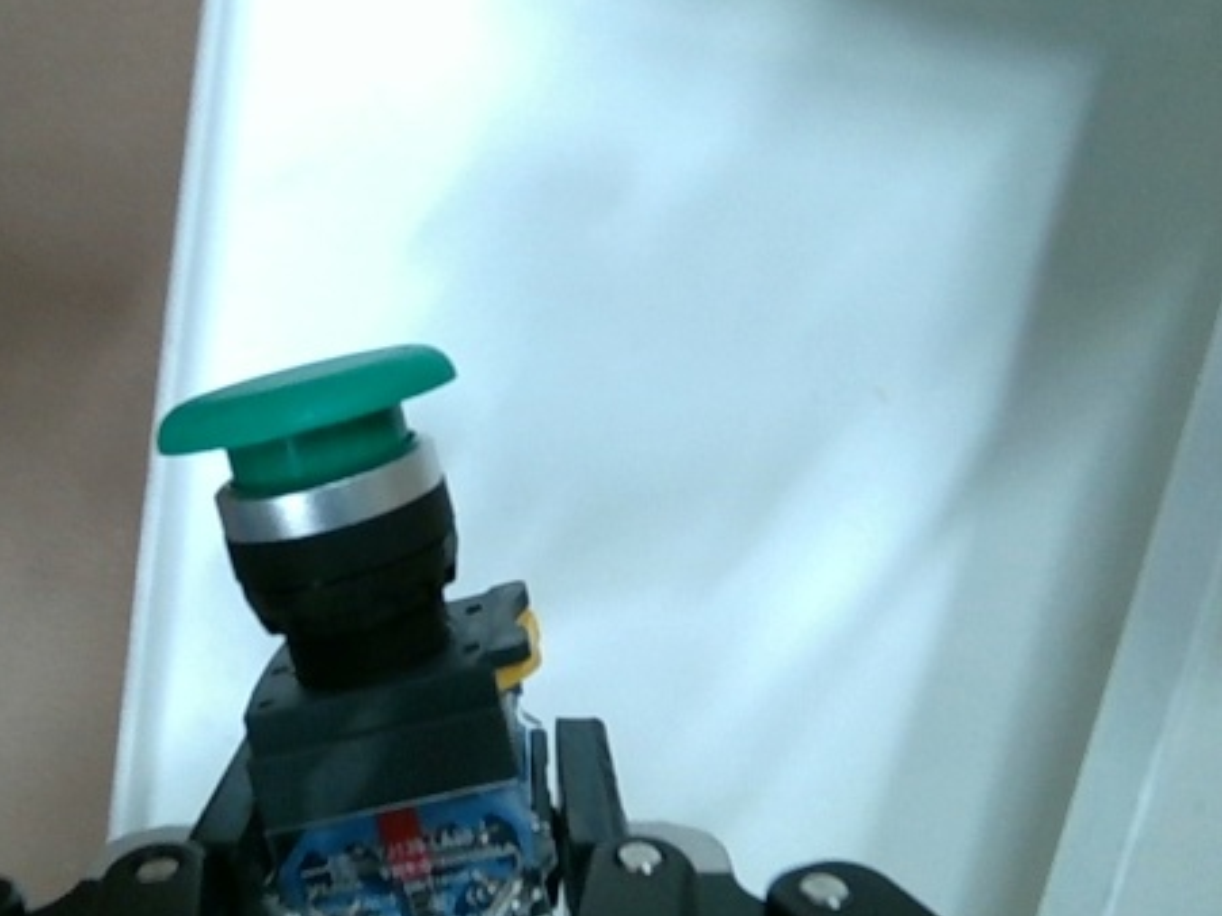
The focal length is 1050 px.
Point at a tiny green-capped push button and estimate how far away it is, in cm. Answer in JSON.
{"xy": [315, 424], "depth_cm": 12.7}
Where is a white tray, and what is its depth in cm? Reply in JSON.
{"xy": [833, 128], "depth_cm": 22.7}
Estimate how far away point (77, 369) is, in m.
0.279
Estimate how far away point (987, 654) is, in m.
0.249
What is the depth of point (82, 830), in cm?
30.9
